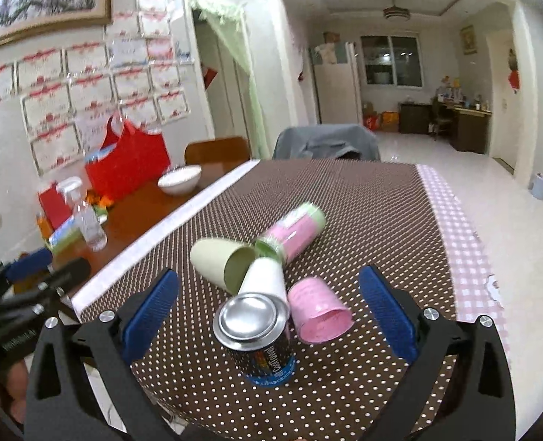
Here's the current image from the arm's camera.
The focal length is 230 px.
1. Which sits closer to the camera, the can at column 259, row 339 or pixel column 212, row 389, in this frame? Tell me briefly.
Closer: the can at column 259, row 339
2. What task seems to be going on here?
A gripper seems to be picking up or sorting the cups on the table.
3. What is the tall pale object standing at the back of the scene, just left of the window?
It looks like a refrigerator.
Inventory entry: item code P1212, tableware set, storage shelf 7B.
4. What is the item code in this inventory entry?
The item code is P1212.
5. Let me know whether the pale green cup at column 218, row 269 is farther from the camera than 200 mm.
Yep
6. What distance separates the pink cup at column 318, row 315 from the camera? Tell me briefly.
The depth is 226 mm.
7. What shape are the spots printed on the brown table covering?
Round dots
